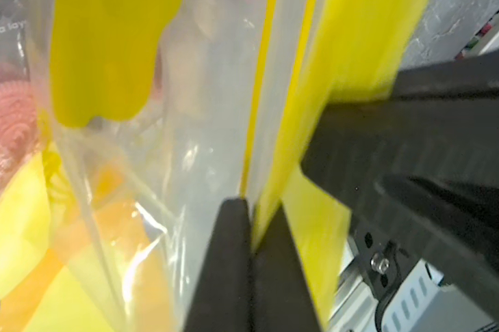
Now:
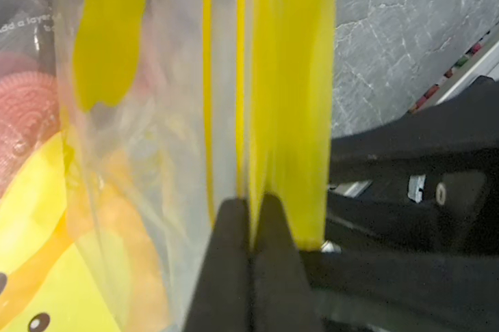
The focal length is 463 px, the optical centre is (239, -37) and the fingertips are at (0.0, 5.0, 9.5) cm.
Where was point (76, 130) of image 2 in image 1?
[65, 142]
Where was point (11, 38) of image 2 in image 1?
out of view
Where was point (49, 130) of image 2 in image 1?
[37, 143]
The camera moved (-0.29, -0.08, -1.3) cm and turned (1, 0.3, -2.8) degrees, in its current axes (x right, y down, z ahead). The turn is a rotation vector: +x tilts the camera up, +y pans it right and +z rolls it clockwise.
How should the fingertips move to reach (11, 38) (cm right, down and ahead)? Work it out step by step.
Match in image 1: out of view, so can't triangulate
Estimated depth: about 18.0 cm
Right of the camera: about -8.9 cm
Down from the camera: about 2.7 cm
Offset = (right, down, depth) - fingertips = (-8.9, 2.7, 18.0) - (0.0, 5.0, 9.5) = (-8.9, -2.3, 8.5) cm
Between the fingers? no
